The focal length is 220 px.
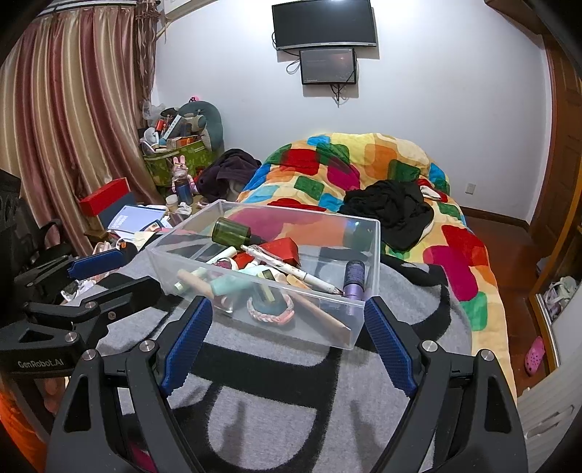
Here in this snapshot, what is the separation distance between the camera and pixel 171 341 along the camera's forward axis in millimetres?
74

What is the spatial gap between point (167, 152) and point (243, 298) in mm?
1816

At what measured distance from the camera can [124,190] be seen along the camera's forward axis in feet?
3.177

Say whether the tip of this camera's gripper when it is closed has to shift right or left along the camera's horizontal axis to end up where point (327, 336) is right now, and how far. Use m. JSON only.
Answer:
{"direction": "right", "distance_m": 0.039}

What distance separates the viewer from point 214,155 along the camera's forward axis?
180.0 centimetres

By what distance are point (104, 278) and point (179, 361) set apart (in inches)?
13.78

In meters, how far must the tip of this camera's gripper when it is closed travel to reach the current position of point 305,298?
0.052

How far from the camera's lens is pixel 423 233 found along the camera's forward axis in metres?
0.552

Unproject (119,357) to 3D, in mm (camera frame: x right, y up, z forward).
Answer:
(-64, -45, 61)

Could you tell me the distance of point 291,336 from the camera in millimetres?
216

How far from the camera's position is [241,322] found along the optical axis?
0.236 m

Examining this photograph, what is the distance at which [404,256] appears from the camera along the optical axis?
0.538 metres

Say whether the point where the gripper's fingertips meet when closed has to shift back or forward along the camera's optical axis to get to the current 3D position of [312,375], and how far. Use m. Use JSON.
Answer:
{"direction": "forward", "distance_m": 0.049}

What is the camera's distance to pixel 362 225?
0.293m

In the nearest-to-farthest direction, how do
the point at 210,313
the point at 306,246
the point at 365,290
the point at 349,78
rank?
the point at 210,313, the point at 365,290, the point at 306,246, the point at 349,78

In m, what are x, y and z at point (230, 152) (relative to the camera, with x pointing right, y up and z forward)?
(-0.301, 0.481, 1.126)

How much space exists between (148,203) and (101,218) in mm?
950

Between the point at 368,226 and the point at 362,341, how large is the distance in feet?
0.503

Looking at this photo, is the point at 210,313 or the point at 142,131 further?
the point at 142,131

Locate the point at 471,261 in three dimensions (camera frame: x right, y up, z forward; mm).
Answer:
(501, -53, 451)

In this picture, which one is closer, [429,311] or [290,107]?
[429,311]

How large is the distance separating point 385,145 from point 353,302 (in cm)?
83.8

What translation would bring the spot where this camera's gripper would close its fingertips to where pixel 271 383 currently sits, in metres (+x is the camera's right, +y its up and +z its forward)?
(-0.014, -0.090, 0.042)

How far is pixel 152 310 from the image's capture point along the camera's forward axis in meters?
0.246

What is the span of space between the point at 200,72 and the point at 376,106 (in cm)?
153.6

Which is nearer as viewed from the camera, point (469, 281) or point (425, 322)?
point (425, 322)

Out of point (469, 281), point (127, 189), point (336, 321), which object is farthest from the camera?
point (127, 189)
